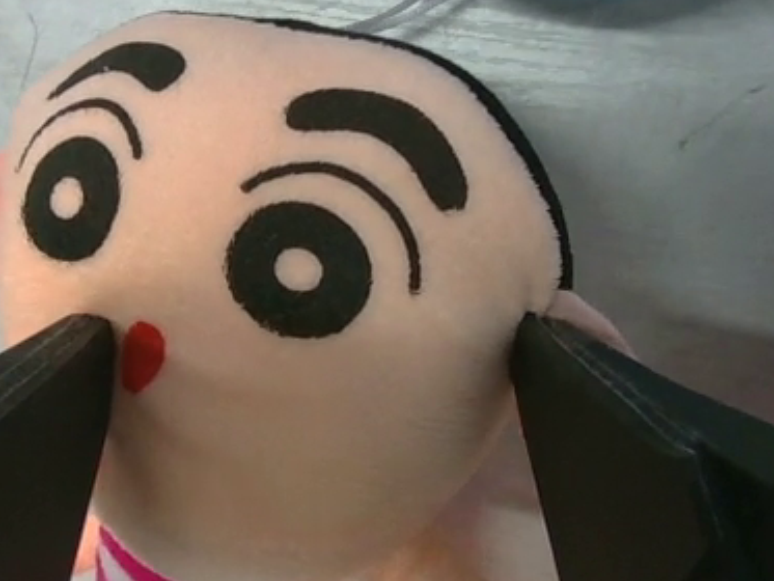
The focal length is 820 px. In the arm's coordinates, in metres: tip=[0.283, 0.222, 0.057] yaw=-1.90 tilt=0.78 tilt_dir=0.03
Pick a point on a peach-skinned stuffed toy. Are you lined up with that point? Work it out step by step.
Peach-skinned stuffed toy: pixel (308, 223)
Going straight down, the gripper lands at: (298, 324)
Gap right in the picture ~ 0.007 m
Gap up in the picture ~ 0.022 m
Picture right, in the arm's axes = (cos(yaw), sin(yaw)) = (cos(-1.90), sin(-1.90)) = (-0.323, -0.946)
Picture up, in the arm's axes = (-sin(yaw), cos(yaw)) = (0.946, -0.323)
Move = gap right * picture right + gap up * picture up = 0.007 * (-0.323, -0.946) + 0.022 * (0.946, -0.323) = (0.019, -0.014) m
Target = tip + move = (0.283, 0.222) + (0.019, -0.014) = (0.302, 0.208) m
Length of the move = sqrt(0.019**2 + (-0.014)**2) = 0.024 m
Lined up (within 0.02 m)? 0.024 >= 0.02, so no
